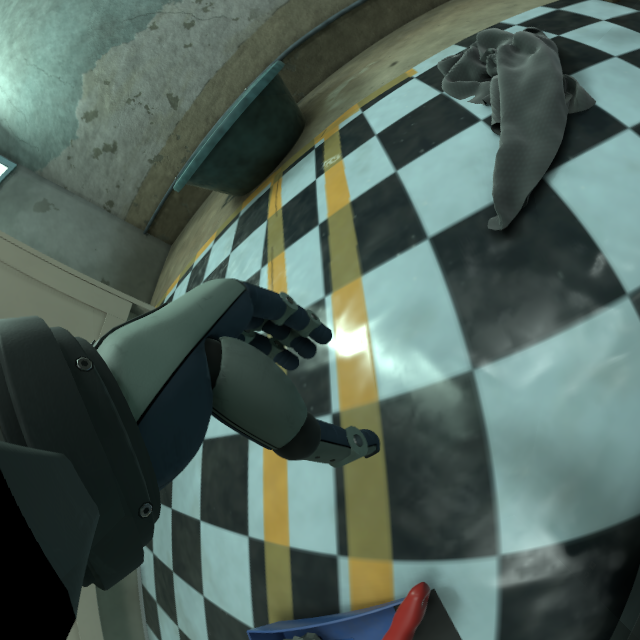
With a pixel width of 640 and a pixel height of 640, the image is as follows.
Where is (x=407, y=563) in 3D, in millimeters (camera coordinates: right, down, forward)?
(71, 198, 168)

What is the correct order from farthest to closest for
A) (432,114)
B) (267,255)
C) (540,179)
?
(267,255), (432,114), (540,179)

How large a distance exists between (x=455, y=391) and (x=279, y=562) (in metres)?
0.273

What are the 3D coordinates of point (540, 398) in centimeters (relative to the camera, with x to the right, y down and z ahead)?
(15.7, 5.6, 15.9)

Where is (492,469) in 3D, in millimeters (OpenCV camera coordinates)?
(125, 108, 163)

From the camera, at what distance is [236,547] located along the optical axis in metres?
0.300

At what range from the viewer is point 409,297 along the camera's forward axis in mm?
277

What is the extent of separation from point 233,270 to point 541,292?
0.596 metres

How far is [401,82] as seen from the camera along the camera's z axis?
47.0cm

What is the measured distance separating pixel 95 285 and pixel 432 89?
102.9cm

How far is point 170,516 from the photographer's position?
45.6 centimetres

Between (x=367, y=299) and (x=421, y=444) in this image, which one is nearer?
(x=421, y=444)

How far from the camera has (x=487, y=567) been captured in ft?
0.418

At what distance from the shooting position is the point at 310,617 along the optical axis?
7.40 inches

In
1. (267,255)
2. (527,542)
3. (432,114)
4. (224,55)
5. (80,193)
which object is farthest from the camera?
(80,193)

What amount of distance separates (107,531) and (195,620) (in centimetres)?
61.0

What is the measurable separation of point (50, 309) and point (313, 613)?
0.935 metres

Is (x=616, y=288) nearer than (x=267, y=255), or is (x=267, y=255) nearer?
(x=616, y=288)

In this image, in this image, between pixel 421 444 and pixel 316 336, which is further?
pixel 421 444

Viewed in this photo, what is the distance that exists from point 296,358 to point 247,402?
0.105 metres

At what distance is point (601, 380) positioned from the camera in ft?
0.420

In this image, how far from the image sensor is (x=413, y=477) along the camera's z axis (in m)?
0.203

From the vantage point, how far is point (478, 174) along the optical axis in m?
0.263
